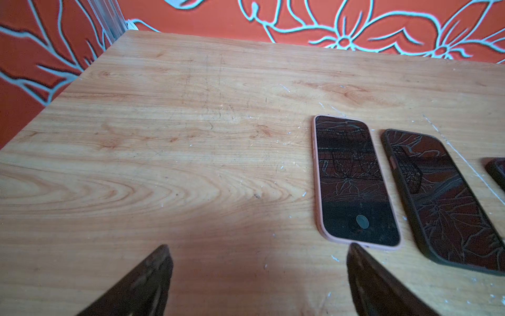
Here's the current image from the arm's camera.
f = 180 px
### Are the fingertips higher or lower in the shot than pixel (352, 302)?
Higher.

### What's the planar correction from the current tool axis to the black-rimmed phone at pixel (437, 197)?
Right: 189 millimetres, then down: 34 millimetres.

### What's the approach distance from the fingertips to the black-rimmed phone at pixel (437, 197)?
81 millimetres.

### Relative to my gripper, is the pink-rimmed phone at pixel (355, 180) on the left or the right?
Right.

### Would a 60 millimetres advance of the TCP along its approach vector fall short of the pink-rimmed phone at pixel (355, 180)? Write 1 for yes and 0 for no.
1

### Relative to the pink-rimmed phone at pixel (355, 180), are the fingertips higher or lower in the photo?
Lower.

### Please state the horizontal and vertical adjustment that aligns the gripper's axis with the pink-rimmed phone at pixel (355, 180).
Right: 106 millimetres, then down: 22 millimetres.

